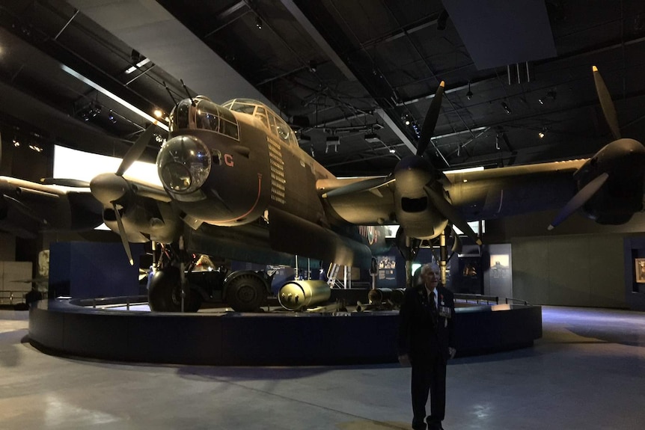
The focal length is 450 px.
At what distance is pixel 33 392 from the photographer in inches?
243

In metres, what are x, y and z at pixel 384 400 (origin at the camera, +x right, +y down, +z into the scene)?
(0.81, 2.44, 5.88)

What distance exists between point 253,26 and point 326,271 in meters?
9.44

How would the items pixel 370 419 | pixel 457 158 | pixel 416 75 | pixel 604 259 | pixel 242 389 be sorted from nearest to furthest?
pixel 370 419, pixel 242 389, pixel 416 75, pixel 604 259, pixel 457 158

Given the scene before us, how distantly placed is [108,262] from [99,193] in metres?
10.9

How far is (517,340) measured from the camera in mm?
9867

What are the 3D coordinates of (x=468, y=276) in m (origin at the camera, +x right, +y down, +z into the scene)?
(9.00, 3.78, 27.48)

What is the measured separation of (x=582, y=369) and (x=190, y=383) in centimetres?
669

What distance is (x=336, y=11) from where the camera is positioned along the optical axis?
45.8 ft

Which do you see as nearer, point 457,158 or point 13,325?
point 13,325

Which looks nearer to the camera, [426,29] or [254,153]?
[254,153]

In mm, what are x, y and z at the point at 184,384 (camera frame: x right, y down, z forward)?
(-2049, 2521, 6629)

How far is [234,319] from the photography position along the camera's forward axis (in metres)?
7.98

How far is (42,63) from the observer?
16.6 metres

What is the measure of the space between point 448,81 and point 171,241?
13.2 metres

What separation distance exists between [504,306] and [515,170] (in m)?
3.16

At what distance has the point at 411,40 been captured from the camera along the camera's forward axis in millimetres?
15500

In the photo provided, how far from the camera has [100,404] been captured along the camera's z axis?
5.60 meters

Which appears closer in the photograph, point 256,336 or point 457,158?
point 256,336

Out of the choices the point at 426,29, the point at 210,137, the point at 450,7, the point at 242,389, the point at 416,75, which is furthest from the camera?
the point at 416,75

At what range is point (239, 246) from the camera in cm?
1030

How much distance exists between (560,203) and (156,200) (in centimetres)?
999

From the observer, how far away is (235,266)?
936 inches
